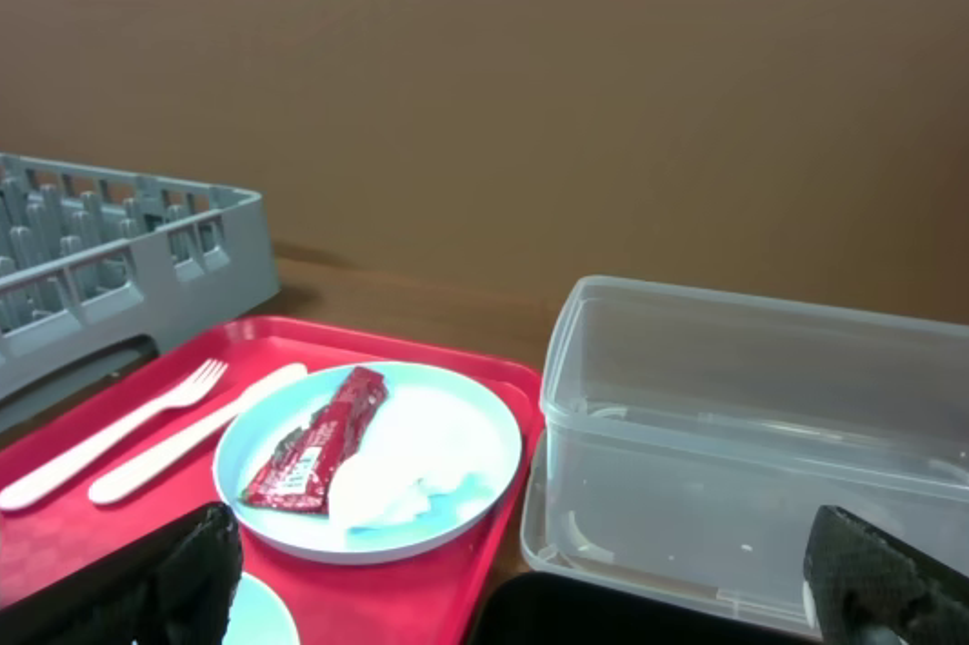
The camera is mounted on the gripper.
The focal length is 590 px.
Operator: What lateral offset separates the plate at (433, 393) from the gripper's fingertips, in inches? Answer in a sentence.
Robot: The lateral move that lines the hand up with the plate at (433, 393) is 3 in to the left.
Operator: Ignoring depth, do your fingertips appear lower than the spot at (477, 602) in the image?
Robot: No.
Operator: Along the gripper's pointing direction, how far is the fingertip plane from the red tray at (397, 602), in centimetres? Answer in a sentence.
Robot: Projected onto the approach axis, the distance from the fingertips to the red tray at (397, 602) comes to 13 cm.
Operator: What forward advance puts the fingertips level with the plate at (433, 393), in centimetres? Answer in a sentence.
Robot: To be level with the plate at (433, 393), the gripper must still advance 30 cm.
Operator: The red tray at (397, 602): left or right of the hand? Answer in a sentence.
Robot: With the gripper as reference, the red tray at (397, 602) sits to the left.
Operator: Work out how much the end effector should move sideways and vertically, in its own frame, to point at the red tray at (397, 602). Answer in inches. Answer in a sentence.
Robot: To line the gripper up with the red tray at (397, 602) in its own frame, it should move 2 in to the left and 7 in down.
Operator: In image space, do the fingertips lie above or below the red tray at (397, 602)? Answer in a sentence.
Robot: In the photo, the fingertips are above the red tray at (397, 602).
